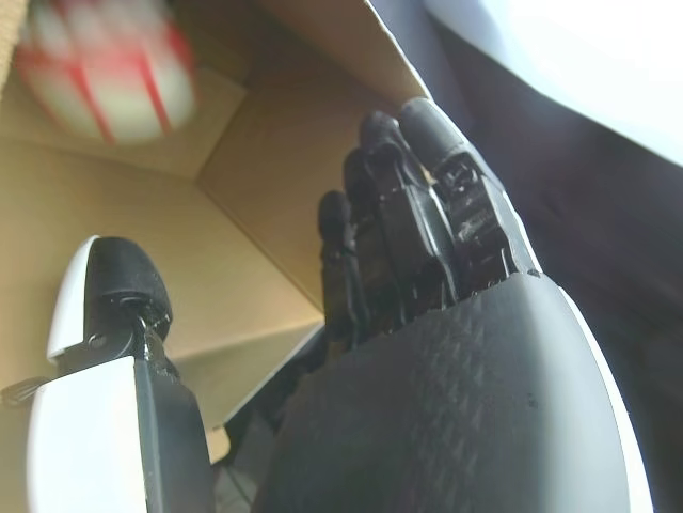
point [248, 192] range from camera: 27.3 centimetres
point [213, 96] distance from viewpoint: 26.2 centimetres
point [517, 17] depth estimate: 26.8 centimetres
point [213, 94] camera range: 26.1 centimetres
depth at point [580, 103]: 30.9 centimetres
